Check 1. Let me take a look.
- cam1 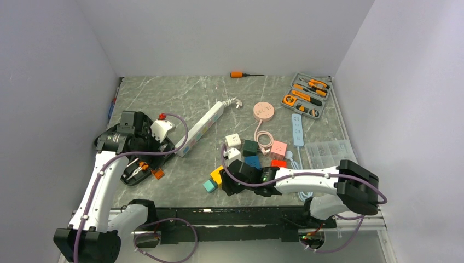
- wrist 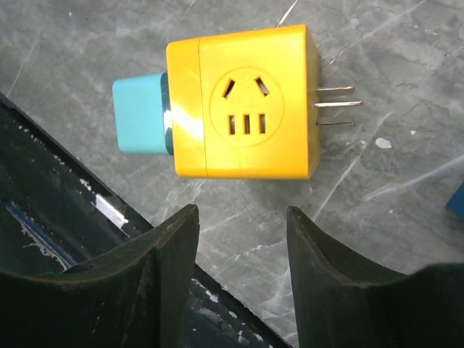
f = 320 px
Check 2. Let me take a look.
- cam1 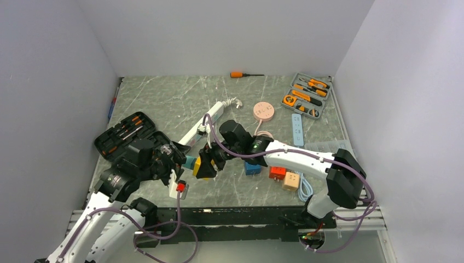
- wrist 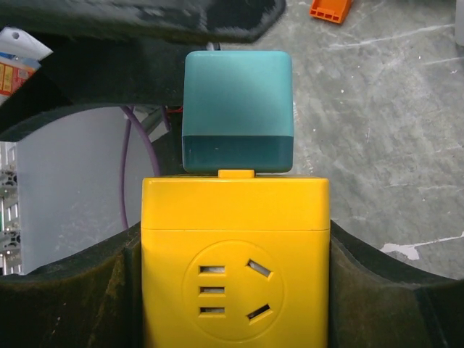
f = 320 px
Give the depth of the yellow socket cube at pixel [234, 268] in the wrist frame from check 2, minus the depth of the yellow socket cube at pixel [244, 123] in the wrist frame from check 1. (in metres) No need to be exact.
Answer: -0.03
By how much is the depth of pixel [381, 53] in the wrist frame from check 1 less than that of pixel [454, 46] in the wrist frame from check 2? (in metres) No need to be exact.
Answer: 0.08
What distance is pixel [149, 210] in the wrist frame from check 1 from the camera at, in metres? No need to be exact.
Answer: 0.22
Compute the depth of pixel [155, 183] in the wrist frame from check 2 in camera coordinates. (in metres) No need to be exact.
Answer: 0.10
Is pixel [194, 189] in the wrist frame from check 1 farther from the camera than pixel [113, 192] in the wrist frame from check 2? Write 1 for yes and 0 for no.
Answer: 0
